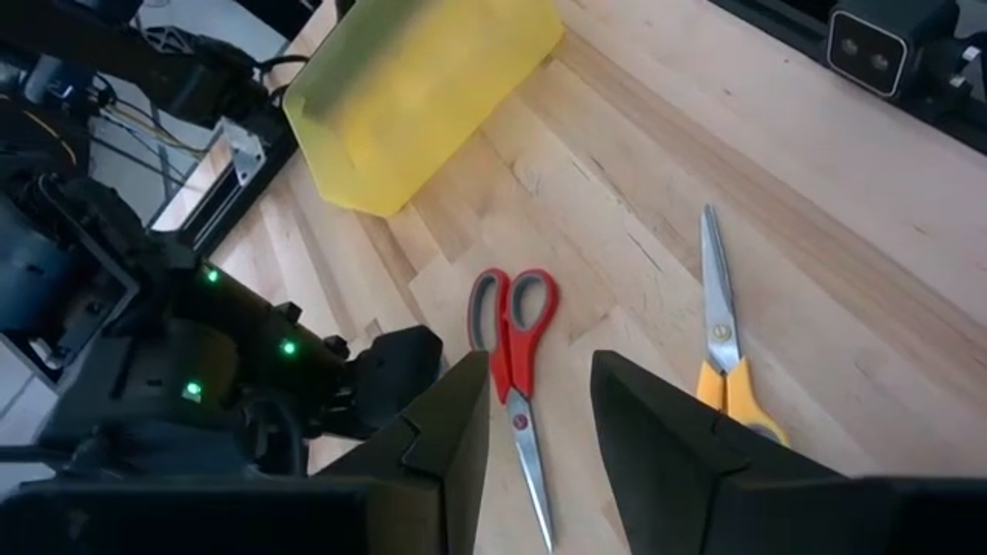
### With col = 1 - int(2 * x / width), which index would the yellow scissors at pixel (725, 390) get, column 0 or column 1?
Column 0

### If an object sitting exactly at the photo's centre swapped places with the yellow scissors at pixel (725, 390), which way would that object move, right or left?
Right

